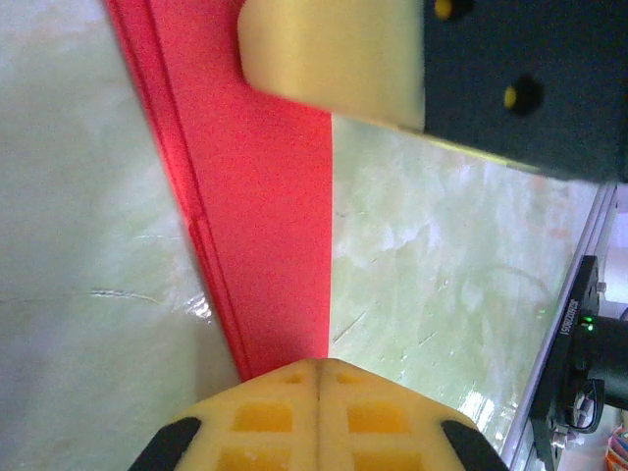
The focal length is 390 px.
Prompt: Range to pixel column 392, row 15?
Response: 6 centimetres

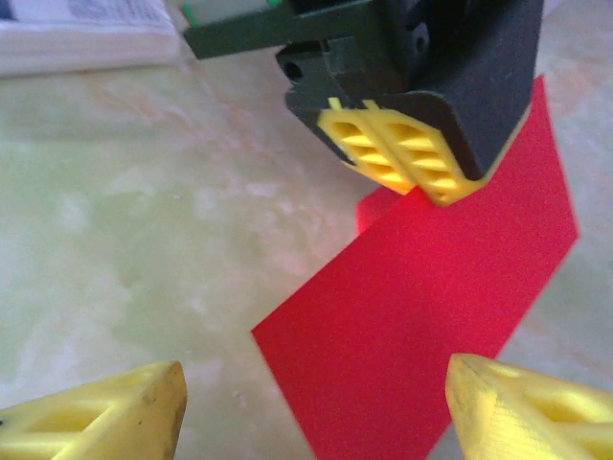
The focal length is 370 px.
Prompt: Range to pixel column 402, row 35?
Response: 7 centimetres

